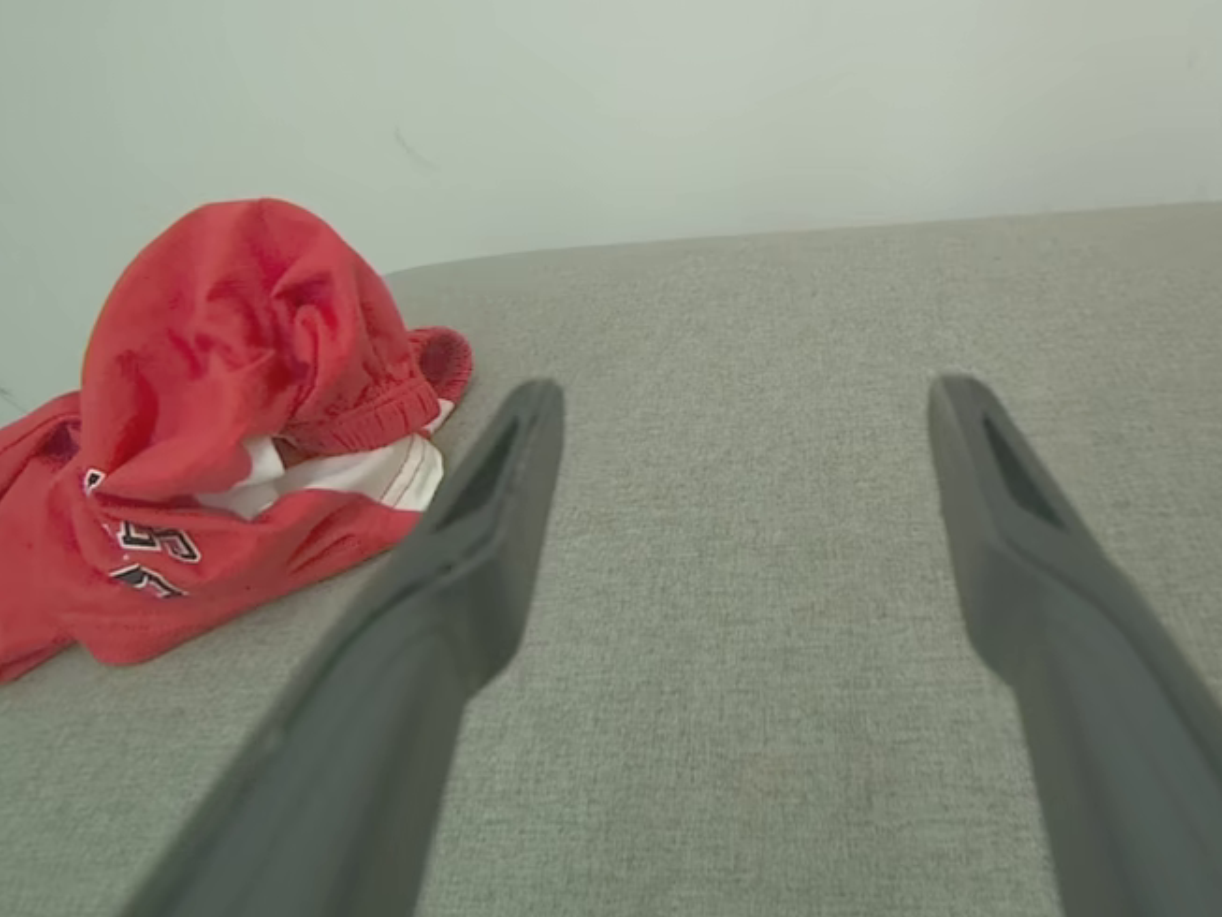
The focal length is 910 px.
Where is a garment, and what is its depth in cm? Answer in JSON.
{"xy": [231, 435], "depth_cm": 27.0}
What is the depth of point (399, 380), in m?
0.326
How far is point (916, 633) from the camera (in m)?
0.265
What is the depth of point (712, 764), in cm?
24.2
